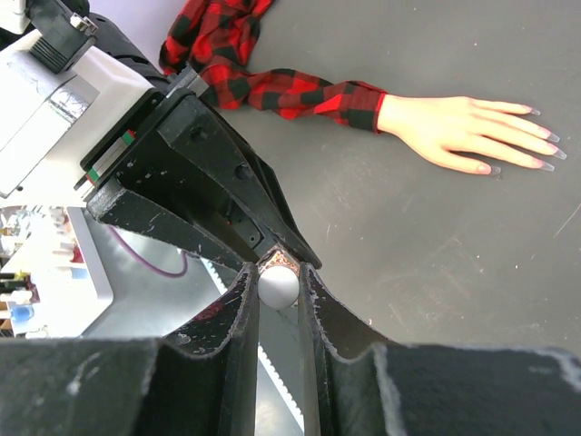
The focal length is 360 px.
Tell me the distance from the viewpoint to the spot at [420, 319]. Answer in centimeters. 43.4 centimeters
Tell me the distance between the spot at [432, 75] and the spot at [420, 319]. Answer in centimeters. 31.7 centimeters
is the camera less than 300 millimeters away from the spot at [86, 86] yes
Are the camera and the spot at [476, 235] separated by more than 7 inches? yes
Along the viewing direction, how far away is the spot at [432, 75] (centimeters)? 46.9 centimeters
